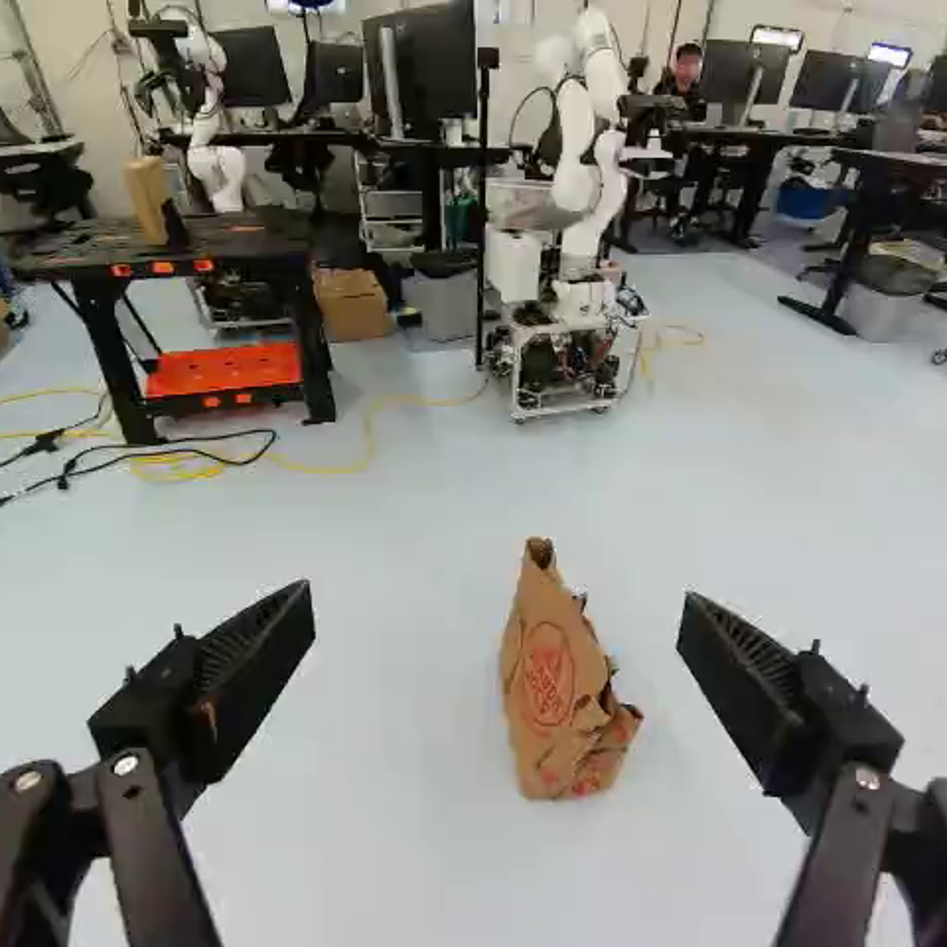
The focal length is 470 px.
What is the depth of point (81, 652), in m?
1.098
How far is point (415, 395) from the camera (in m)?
2.044
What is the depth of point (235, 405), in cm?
176.1
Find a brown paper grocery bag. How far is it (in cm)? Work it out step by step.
Location: (571, 730)
Endpoints: (539, 540), (589, 793)
Size in the image = √((589 - 539)² + (793 - 540)²) = 258 px
Physical size ≈ 47.3 cm
Distance = focal length · physical size / size in the image = 470 · 47.3 / 258 = 86.2 cm
